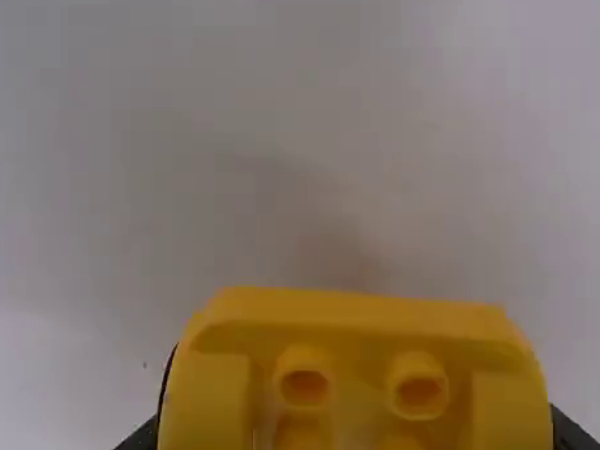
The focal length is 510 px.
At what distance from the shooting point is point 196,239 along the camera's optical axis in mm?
117

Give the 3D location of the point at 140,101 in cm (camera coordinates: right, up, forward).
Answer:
(-3.1, 2.4, 10.4)

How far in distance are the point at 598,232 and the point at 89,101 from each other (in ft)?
0.362

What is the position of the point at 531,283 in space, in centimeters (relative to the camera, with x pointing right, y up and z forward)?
(5.4, -1.4, 11.4)

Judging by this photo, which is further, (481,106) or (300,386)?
(481,106)

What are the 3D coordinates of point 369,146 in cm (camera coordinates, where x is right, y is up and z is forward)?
(1.4, 1.6, 10.3)

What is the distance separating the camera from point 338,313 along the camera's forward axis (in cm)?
7.2

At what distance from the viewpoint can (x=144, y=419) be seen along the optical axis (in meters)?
0.145

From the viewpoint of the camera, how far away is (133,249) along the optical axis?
0.120 meters

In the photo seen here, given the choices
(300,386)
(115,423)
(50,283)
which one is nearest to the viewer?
(300,386)

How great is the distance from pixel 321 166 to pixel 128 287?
5.6 cm

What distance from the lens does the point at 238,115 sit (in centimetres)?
10.3

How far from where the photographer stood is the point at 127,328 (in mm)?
131

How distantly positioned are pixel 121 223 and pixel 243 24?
0.052 meters

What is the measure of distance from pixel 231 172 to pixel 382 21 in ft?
0.140

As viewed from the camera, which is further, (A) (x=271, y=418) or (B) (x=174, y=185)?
(B) (x=174, y=185)

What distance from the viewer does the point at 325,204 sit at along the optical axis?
0.110 m

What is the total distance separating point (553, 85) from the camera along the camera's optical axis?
9.4 centimetres

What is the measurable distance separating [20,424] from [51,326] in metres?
0.040

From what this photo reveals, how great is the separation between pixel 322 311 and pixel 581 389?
9.5cm

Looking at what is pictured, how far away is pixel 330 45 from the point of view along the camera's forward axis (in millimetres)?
95

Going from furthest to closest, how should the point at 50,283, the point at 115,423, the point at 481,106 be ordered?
the point at 115,423 > the point at 50,283 > the point at 481,106

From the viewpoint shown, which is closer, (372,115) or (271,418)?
(271,418)
